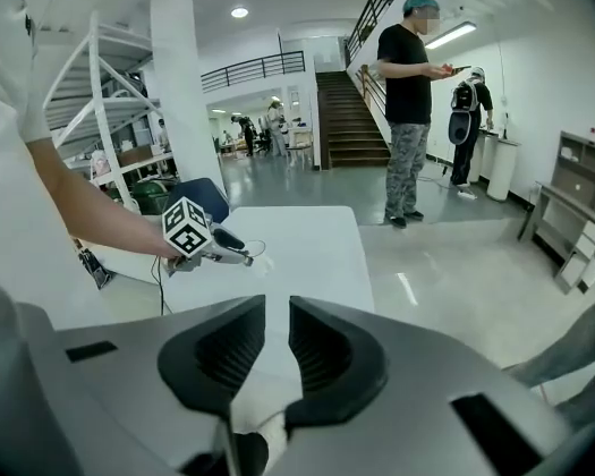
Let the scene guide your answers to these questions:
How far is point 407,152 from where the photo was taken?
96.0 centimetres

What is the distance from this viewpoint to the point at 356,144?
308.5cm

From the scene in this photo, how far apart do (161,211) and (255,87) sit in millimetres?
6289

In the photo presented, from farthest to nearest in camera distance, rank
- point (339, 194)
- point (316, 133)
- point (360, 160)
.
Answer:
point (360, 160) → point (316, 133) → point (339, 194)

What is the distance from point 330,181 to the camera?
2.392 metres

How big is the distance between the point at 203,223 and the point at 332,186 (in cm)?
214.7

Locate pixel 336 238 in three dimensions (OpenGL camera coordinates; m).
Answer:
(0.145, -0.003, -0.642)

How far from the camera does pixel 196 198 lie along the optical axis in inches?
39.84

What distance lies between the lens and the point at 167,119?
2.616ft

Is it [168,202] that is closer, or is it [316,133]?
[168,202]

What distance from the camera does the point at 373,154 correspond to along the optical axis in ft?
9.601

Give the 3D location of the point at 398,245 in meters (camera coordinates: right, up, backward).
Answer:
(0.760, -0.069, -1.216)

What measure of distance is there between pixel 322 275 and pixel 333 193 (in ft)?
5.638

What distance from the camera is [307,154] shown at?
3.055 m

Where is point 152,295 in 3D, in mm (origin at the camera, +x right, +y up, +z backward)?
(-1239, -539, -1184)

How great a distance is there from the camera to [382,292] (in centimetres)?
95.7

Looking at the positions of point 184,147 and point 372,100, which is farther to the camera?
point 372,100

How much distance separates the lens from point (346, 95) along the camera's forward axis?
363.3 cm

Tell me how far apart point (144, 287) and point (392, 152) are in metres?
2.380

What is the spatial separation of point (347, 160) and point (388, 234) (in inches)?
84.62

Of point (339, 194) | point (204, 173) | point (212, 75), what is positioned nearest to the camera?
point (204, 173)

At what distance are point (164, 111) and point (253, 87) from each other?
5998 millimetres

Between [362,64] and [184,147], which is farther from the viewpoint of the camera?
[362,64]
